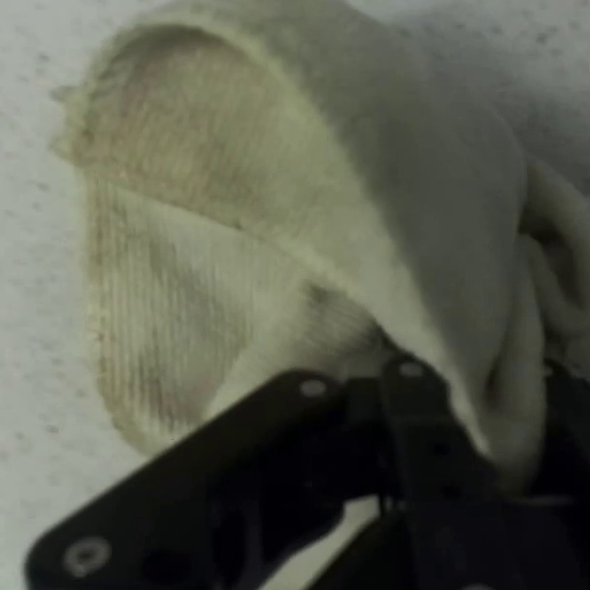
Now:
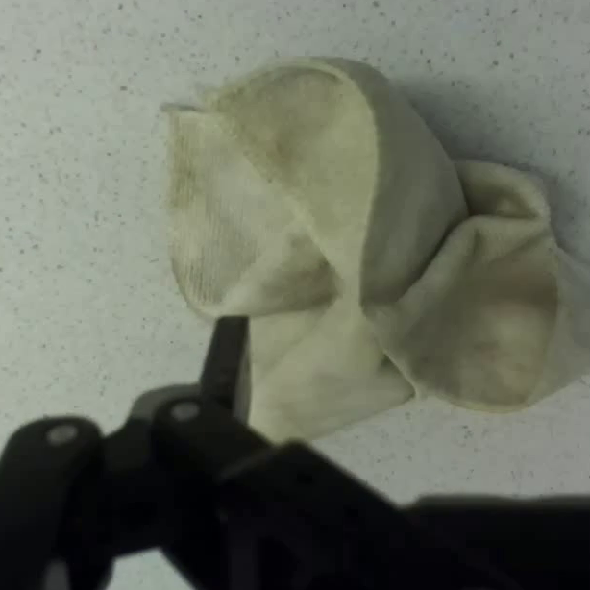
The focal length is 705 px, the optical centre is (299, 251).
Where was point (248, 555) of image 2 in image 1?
on the gripper
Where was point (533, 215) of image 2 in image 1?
moved
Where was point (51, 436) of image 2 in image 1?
on the gripper
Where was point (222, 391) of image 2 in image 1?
on the gripper
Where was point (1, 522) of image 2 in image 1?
on the gripper
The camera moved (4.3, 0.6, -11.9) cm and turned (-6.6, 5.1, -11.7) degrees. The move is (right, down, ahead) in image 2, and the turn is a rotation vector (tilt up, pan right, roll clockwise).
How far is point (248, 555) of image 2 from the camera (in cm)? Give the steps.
Match in image 1: it moves with the camera, so can't triangulate
Estimated depth ≈ 9.8 cm
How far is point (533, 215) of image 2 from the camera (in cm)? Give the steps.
Match in image 1: it moved, so can't triangulate
Estimated depth ≈ 26.3 cm
